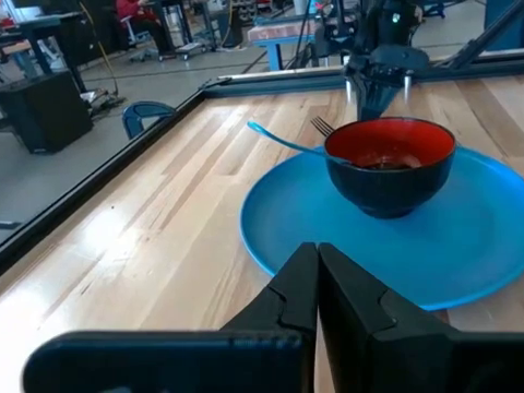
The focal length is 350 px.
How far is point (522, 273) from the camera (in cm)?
22.6
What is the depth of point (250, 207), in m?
0.350
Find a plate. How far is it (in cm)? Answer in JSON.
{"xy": [448, 252], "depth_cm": 26.9}
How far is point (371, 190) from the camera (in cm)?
27.3
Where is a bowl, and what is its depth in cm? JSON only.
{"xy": [397, 147], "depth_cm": 34.4}
